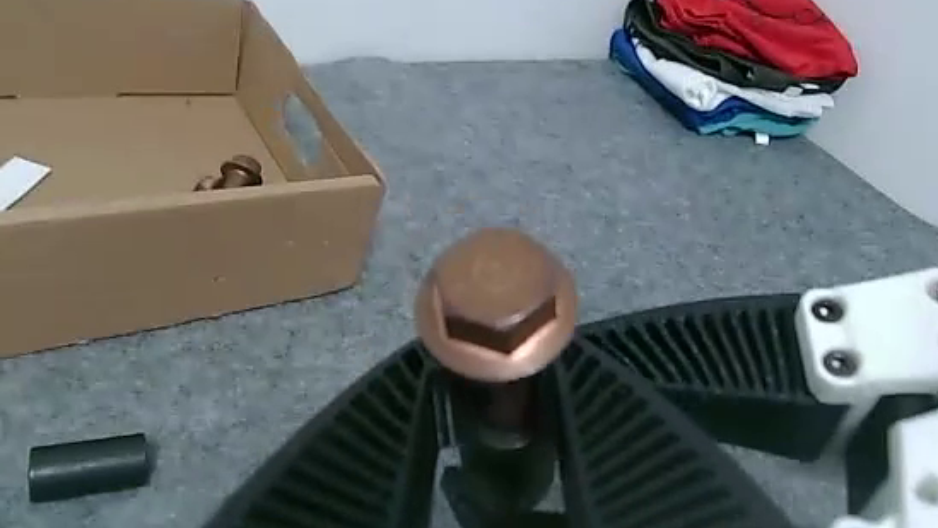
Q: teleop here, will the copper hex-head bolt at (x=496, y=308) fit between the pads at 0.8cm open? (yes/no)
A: No.
